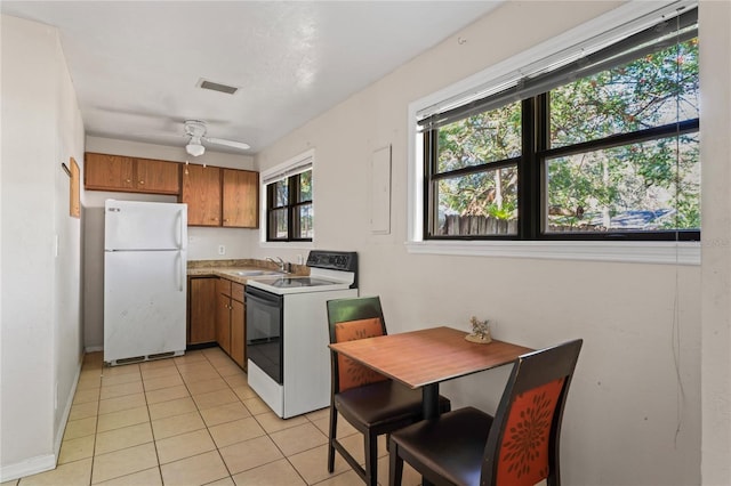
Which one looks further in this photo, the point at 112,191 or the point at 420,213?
the point at 112,191

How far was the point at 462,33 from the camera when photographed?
218 centimetres

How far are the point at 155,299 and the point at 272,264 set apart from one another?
1.33 m

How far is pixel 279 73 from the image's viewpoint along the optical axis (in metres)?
2.74

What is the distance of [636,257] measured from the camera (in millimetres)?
1450

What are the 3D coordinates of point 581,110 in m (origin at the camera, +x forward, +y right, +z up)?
(1.77, 1.02, 0.63)

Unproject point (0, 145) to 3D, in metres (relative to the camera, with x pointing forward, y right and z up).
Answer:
(2.02, -1.96, 0.52)

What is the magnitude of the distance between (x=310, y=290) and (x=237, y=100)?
1.80 meters

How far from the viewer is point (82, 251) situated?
4133 millimetres

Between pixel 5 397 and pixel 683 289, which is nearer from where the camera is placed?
pixel 683 289

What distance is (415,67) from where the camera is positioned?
252 centimetres

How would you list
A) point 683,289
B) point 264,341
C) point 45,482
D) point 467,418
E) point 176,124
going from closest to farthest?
point 683,289
point 467,418
point 45,482
point 264,341
point 176,124

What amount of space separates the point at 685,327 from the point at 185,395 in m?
3.35

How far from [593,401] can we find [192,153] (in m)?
3.95

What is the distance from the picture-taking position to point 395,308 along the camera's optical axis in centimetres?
269

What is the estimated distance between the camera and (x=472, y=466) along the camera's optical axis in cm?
132

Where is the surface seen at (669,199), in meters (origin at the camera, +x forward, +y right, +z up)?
(1.47, 1.19, 0.17)

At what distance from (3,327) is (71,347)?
1255 millimetres

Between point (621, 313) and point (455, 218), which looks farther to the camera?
point (455, 218)

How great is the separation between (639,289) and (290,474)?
6.39 ft

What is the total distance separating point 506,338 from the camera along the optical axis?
76.0 inches

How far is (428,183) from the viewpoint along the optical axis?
2496mm

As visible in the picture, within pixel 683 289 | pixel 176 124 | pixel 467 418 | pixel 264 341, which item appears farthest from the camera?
pixel 176 124
